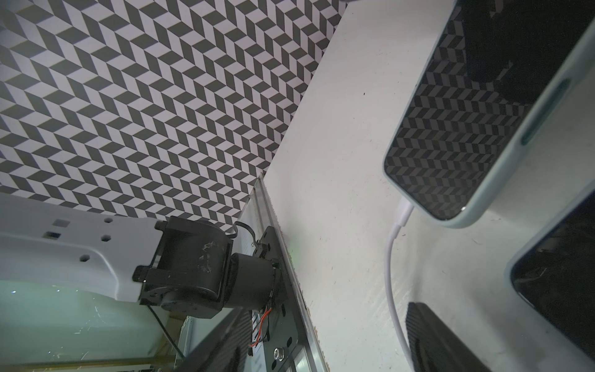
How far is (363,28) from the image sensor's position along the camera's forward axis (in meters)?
0.324

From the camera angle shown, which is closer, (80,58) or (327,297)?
(327,297)

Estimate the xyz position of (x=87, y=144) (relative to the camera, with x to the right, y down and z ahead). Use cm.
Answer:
(-39.8, -8.0, 38.0)

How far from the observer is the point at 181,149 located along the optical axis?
0.437 metres

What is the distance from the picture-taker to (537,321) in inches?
3.86

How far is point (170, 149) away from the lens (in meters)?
0.429

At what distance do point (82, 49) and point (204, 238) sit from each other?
0.363 m

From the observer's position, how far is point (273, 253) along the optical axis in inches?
11.68

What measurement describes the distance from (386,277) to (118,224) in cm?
23.7

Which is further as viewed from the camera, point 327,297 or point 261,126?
point 261,126

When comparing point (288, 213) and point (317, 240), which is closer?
point (317, 240)

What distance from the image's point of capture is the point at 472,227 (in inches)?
5.03

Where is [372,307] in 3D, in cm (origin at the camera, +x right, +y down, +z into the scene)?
(5.3, 8.7, 16.5)

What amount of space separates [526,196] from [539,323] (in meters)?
0.058

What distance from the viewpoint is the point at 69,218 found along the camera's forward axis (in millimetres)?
171

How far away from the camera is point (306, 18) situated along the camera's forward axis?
40.2cm

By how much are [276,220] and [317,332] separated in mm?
181
